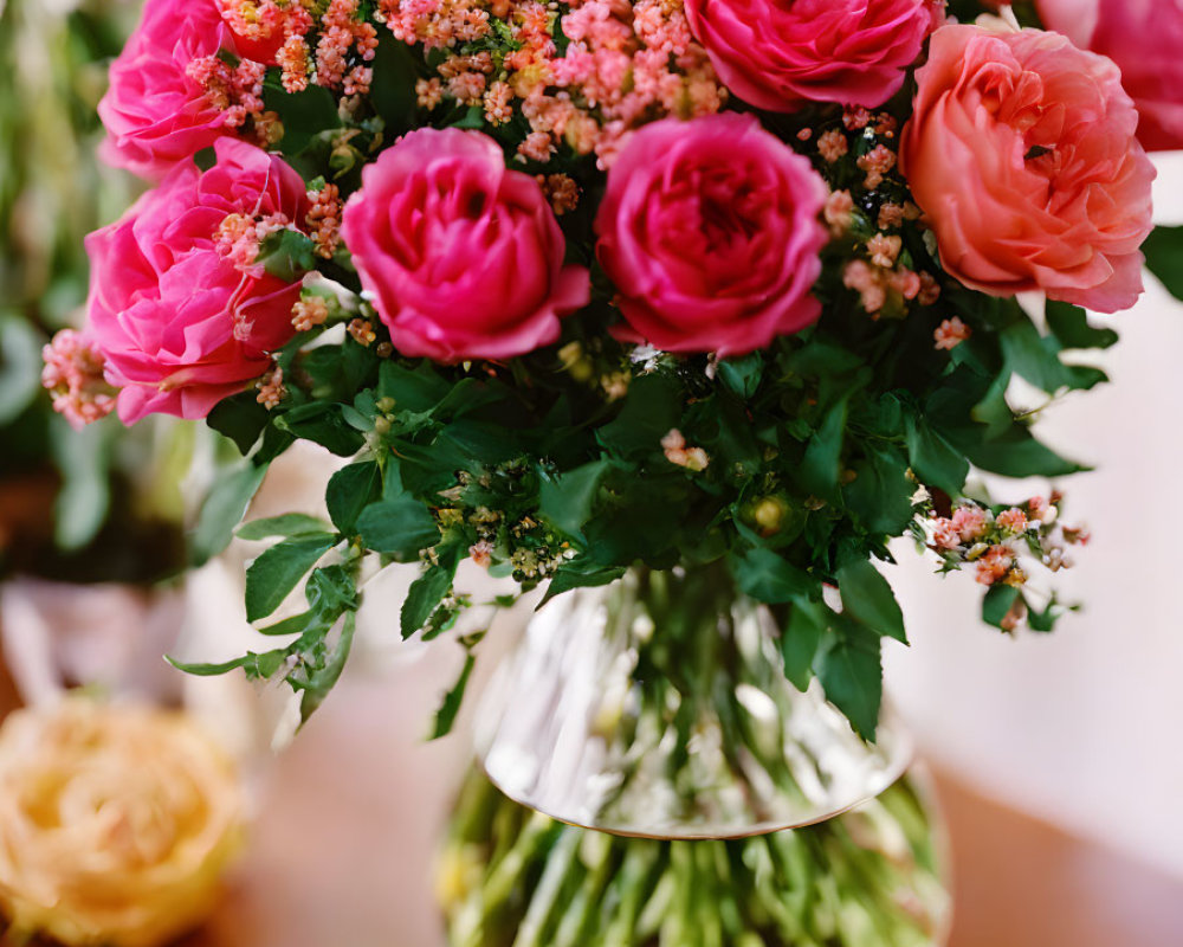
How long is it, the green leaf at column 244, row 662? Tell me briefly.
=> around 3.5 cm
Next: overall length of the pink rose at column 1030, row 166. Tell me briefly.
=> Maybe 8.5 cm.
